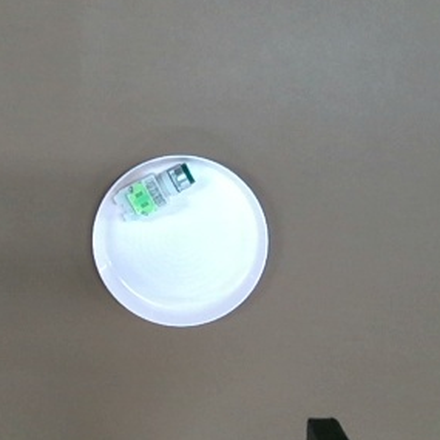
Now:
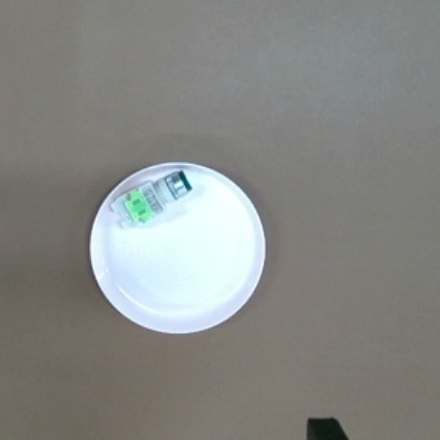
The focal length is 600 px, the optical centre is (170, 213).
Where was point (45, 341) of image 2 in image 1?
[47, 334]
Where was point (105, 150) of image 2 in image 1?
[108, 142]
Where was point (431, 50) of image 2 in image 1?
[436, 42]
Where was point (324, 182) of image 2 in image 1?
[328, 175]
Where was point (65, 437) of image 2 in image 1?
[67, 430]
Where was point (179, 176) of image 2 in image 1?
[182, 169]
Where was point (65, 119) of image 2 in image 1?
[68, 111]
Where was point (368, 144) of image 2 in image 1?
[372, 137]
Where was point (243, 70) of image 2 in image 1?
[246, 62]
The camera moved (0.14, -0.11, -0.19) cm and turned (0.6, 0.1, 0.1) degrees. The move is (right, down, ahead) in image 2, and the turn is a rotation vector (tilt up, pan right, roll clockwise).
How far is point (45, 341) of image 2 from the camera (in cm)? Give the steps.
Match in image 1: (47, 334)
Lens distortion: small
Corrected for the turn = (47, 334) rotated by (-0.6, -0.1, -0.1) degrees = (46, 341)
Shift in x = 46 - 45 = 1 px, too small to triangulate
Depth ≈ 67.5 cm
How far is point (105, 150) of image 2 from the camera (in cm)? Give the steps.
Match in image 1: (108, 142)
Lens distortion: small
Corrected for the turn = (108, 142) rotated by (-0.6, -0.1, -0.1) degrees = (107, 148)
Shift in x = 107 - 105 = 2 px, too small to triangulate
Depth ≈ 63.4 cm
